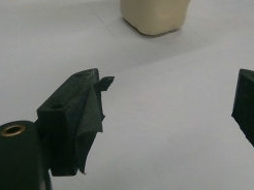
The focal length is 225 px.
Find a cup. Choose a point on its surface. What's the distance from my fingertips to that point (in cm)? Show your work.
Where the fingertips would meet: pixel (168, 89), depth ≈ 10.8 cm
Cup: pixel (157, 1), depth ≈ 27.9 cm
Forward = object depth - fingertip depth = 27.9 - 10.8 = 17.1 cm
Right of the fingertips ≈ -0.6 cm
Down from the fingertips ≈ -11.7 cm
Total distance = √(forward² + right² + down²) = √(17.1² + (-0.6)² + (-11.7)²) = 20.7 cm
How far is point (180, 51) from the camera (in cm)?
31.1
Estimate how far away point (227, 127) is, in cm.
23.1
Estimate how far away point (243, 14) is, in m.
0.424
